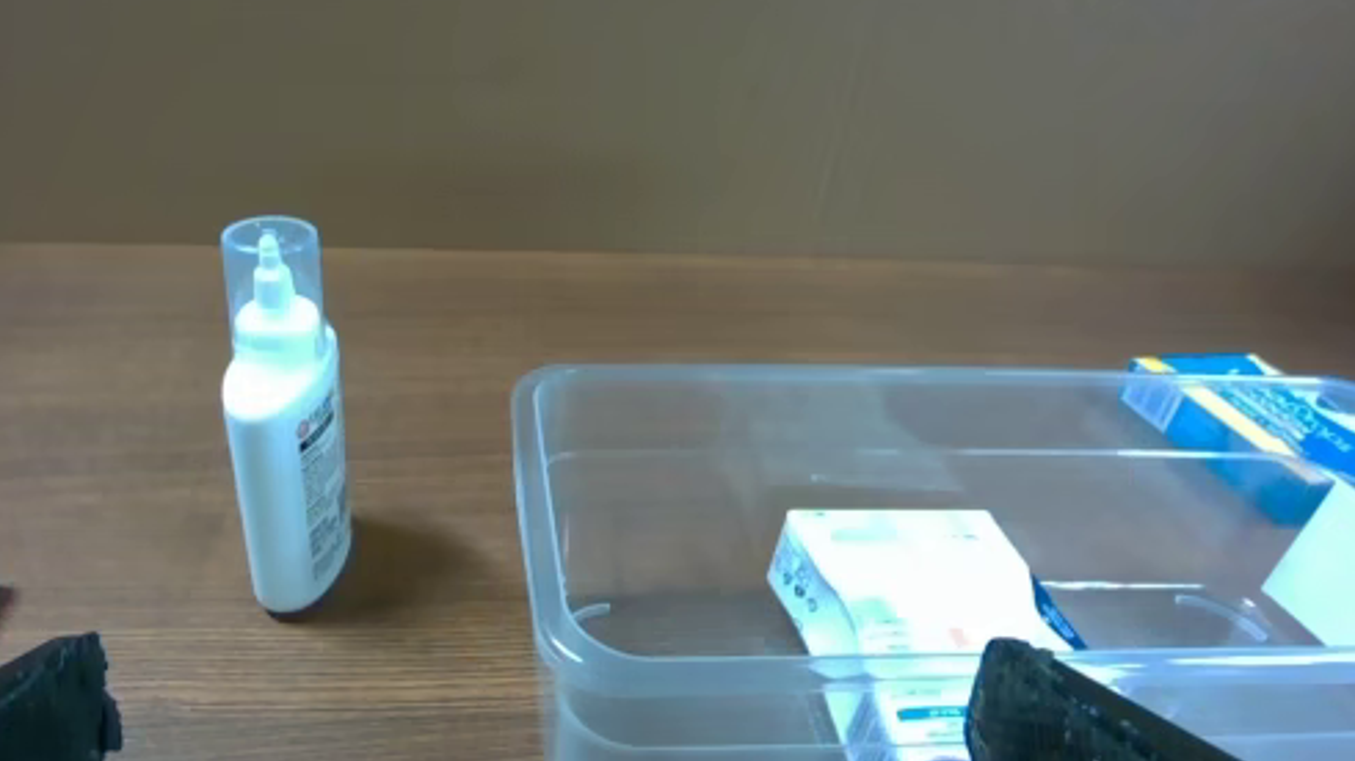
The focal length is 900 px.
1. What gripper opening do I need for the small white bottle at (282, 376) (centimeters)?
From the image, the width of the small white bottle at (282, 376) is estimated at 3.7 centimeters.
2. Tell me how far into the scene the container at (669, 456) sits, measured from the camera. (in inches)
The distance between the lens and the container at (669, 456) is 12.4 inches.
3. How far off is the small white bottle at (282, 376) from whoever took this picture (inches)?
The small white bottle at (282, 376) lies at roughly 11.3 inches from the camera.
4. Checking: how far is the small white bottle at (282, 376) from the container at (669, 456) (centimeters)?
The straight-line distance between the small white bottle at (282, 376) and the container at (669, 456) is 13.3 centimeters.
